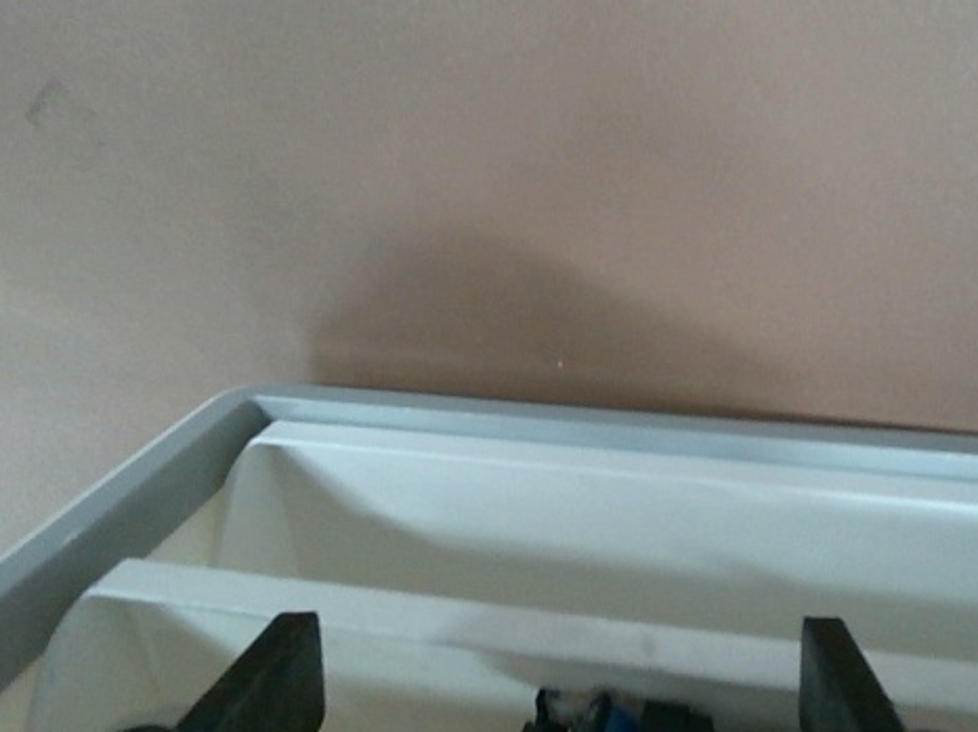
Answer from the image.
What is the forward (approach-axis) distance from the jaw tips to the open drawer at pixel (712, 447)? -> 6.6 cm
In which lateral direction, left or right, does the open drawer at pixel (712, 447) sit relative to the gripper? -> right
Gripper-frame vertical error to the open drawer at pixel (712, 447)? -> up 3.1 cm
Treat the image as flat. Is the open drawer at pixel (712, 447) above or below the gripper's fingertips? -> above
